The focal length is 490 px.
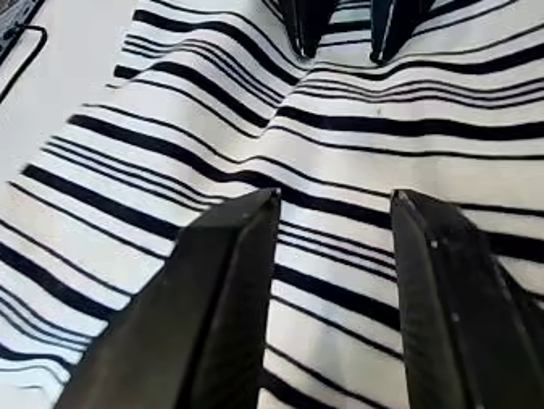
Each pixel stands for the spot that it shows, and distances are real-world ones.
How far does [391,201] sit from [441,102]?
0.035 metres

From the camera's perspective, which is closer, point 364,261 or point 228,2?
point 364,261

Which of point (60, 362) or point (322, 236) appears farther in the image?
point (60, 362)

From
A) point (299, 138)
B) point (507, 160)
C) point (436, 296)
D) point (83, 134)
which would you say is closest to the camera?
point (436, 296)

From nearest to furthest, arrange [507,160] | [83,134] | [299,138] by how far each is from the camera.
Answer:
1. [507,160]
2. [299,138]
3. [83,134]

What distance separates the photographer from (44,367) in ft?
0.581

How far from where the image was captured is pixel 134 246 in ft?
0.565

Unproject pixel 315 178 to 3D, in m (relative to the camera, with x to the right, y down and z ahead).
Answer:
(0.012, -0.007, 0.136)

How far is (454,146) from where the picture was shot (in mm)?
108

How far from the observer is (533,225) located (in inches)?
3.40

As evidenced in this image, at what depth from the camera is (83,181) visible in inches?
7.80

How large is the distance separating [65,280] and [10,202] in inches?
2.16

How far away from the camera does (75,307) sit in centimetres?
17.5

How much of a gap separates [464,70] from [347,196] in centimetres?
4.3

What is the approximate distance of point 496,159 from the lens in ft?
0.322

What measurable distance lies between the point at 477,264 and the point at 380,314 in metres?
0.040

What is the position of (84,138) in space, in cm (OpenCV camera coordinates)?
(-7.3, -2.7, 20.7)

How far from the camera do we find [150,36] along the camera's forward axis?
21.7cm

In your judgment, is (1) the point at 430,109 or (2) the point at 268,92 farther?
(2) the point at 268,92

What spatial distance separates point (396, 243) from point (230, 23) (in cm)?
12.7

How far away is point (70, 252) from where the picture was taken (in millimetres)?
187

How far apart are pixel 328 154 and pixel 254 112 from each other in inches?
1.77

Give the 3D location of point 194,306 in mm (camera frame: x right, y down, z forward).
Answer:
(-10, 13, 67)
